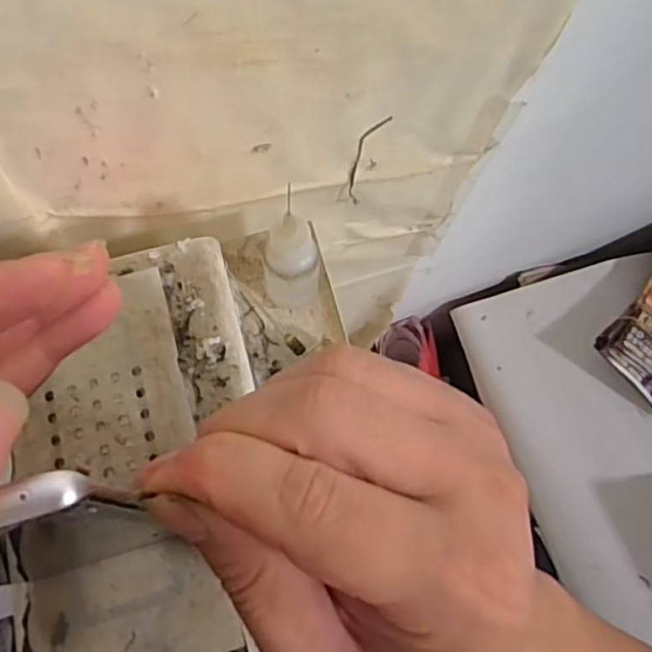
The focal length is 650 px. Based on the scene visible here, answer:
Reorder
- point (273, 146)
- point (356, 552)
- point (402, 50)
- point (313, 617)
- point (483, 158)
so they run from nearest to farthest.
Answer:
point (356, 552) < point (313, 617) < point (402, 50) < point (273, 146) < point (483, 158)

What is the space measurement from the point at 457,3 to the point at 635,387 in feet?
2.071

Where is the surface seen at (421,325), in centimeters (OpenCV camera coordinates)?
(14.6, -0.4, 101.5)

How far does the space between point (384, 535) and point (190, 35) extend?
0.299 m

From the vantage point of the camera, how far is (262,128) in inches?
17.31

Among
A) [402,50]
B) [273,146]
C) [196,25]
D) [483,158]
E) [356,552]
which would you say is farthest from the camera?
[483,158]

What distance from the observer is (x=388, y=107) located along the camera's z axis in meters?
0.458

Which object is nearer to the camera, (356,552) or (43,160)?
(356,552)

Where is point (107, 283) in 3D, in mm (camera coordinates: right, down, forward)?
(-64, -13, 185)

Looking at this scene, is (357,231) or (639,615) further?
(639,615)

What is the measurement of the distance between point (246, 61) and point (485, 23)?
0.507 ft

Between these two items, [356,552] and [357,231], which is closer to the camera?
[356,552]

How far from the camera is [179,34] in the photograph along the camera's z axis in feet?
1.122

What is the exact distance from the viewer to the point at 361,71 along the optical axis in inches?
16.13

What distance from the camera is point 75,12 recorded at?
12.21 inches

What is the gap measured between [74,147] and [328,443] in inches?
12.96

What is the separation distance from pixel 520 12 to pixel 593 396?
0.598 m

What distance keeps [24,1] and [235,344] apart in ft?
0.675

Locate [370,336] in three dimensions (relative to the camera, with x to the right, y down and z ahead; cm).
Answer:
(6.2, 1.2, 93.3)

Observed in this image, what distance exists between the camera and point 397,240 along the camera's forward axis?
0.703 meters

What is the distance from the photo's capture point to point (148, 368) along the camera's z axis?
0.300 m

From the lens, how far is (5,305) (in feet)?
0.483

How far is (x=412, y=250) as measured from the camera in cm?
74.0
